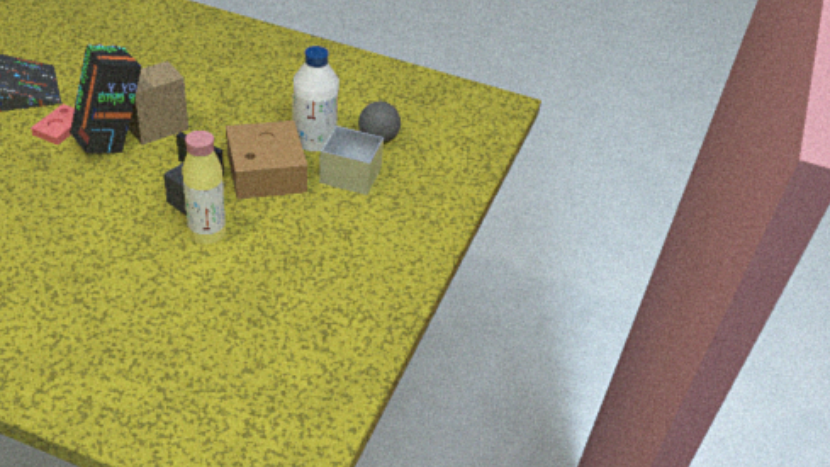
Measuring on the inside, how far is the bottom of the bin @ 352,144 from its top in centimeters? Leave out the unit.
5

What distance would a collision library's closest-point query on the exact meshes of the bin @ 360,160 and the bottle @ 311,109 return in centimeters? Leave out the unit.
2

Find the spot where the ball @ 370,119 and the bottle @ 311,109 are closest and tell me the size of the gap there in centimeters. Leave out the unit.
3

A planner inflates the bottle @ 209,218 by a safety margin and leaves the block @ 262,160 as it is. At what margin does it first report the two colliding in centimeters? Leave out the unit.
5

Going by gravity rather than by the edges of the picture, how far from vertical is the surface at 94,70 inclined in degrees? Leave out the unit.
20

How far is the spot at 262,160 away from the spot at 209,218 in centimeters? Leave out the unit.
12

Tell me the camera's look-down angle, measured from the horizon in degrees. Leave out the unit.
41

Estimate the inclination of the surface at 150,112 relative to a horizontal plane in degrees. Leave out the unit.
90

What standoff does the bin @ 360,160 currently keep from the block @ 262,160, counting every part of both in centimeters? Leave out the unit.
2

